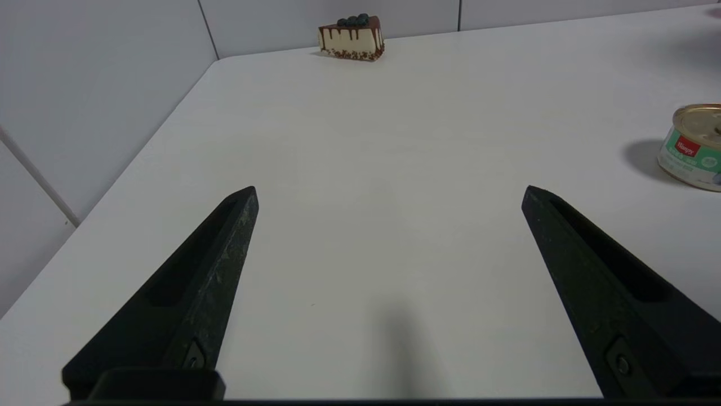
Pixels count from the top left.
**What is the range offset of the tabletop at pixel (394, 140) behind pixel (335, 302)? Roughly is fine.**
Around 0.14 m, I think.

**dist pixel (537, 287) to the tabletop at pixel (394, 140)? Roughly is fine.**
Straight line: 0.21 m.

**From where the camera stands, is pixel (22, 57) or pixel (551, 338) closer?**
Pixel (551, 338), it seems.

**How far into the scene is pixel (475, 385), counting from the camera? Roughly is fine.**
Roughly 0.20 m.

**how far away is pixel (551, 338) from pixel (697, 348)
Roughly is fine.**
Just about 0.16 m.

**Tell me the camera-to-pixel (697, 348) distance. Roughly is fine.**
It's 0.07 m away.

